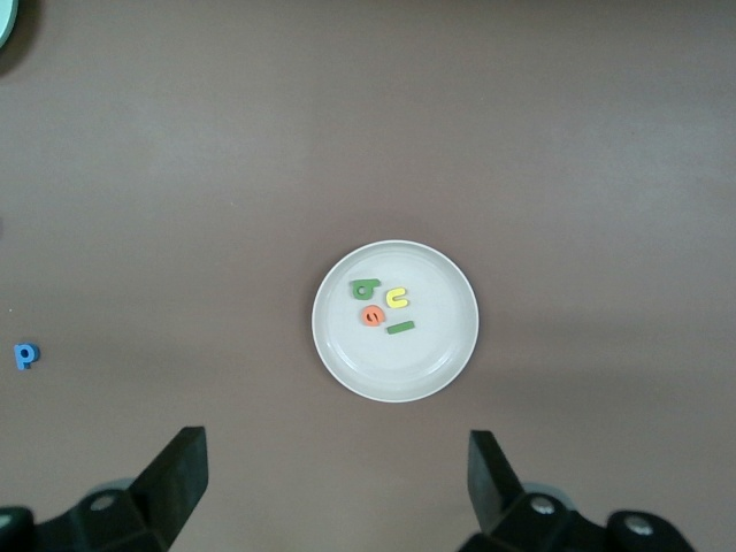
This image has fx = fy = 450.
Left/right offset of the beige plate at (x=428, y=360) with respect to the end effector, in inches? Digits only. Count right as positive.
+3.4

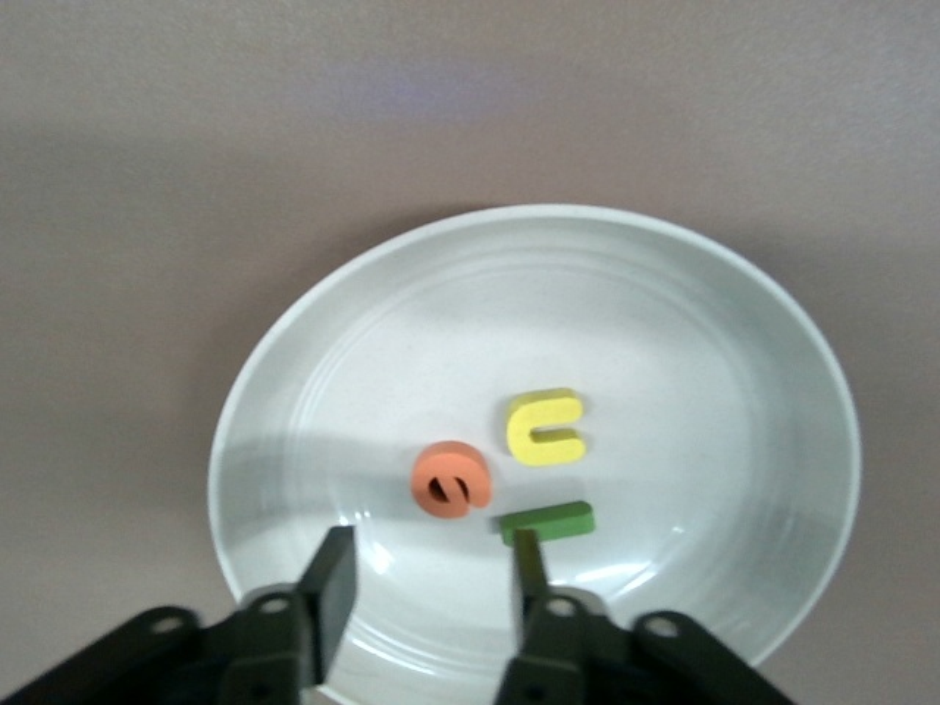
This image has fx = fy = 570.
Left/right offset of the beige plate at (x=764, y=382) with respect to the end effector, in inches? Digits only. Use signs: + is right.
+3.9

